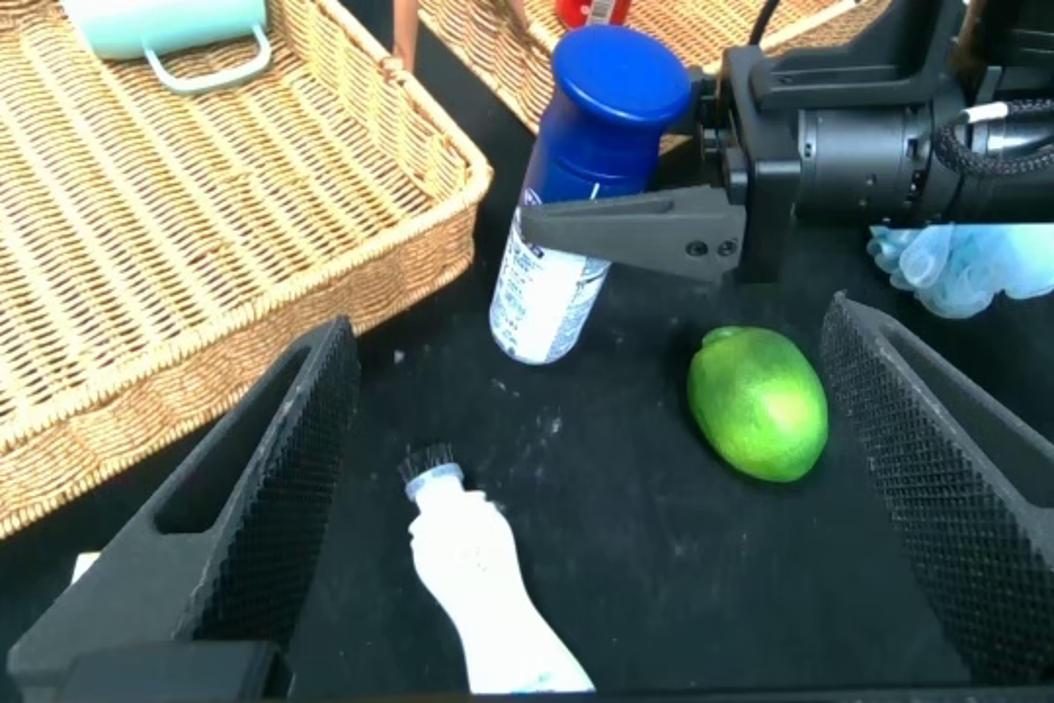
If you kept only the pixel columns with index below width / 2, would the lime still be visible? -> No
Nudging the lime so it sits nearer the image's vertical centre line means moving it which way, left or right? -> Left
